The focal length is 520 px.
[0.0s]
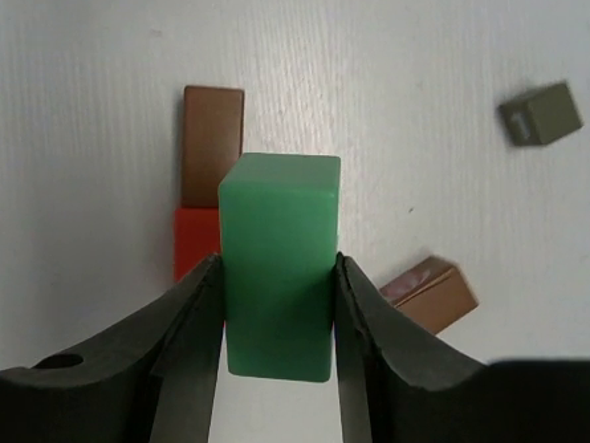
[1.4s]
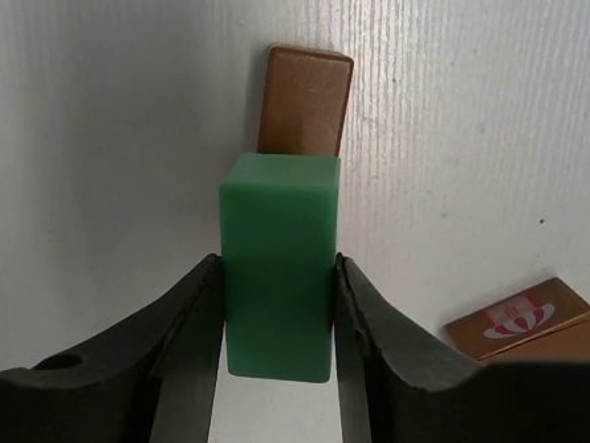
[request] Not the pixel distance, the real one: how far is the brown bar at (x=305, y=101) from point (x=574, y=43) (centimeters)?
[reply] approx. 11.8 cm
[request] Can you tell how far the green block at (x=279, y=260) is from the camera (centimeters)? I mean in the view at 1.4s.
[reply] approx. 13.5 cm
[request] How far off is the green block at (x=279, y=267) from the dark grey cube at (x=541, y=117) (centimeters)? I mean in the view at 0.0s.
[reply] approx. 22.0 cm
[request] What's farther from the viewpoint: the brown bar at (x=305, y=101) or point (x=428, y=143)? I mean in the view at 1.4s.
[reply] point (x=428, y=143)
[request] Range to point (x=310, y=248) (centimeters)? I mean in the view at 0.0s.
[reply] approx. 13.3 cm
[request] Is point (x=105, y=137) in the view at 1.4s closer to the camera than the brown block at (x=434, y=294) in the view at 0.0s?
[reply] yes
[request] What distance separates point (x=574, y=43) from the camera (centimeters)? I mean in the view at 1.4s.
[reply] approx. 20.7 cm
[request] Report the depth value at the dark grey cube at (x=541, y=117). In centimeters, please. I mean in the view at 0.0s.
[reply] approx. 28.7 cm
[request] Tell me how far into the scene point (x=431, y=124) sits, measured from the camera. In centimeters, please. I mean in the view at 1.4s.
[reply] approx. 21.7 cm
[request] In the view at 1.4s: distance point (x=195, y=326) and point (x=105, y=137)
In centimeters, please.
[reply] approx. 14.1 cm
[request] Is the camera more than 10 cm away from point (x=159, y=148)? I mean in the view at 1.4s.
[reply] yes
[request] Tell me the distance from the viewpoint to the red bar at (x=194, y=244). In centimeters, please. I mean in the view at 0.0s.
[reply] approx. 26.1 cm
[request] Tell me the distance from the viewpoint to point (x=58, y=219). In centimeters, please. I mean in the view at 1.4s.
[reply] approx. 22.2 cm
